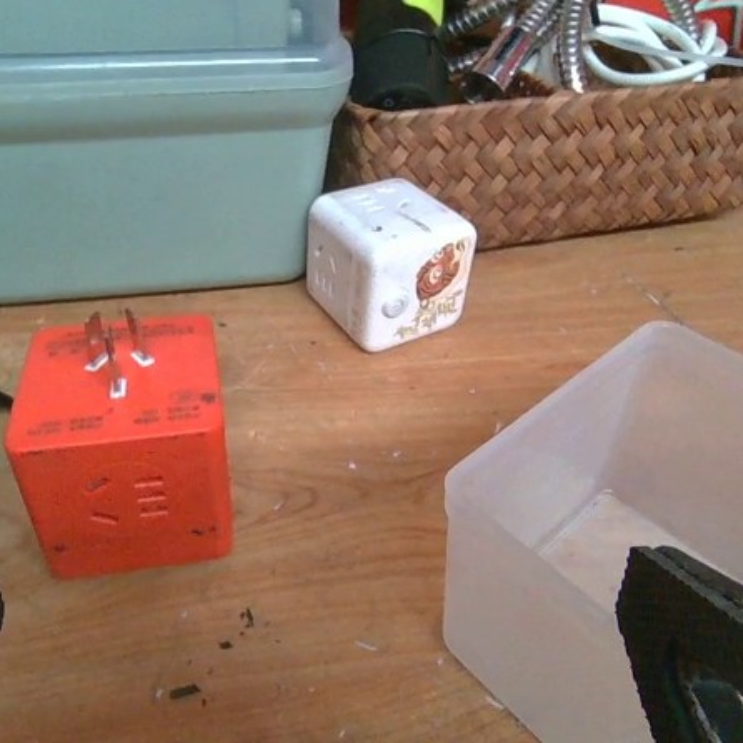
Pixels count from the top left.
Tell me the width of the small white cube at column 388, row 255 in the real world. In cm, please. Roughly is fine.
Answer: 8 cm wide.
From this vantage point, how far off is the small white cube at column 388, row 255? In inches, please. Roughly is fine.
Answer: 11 in.
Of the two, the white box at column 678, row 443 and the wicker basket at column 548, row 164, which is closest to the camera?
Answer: The white box.
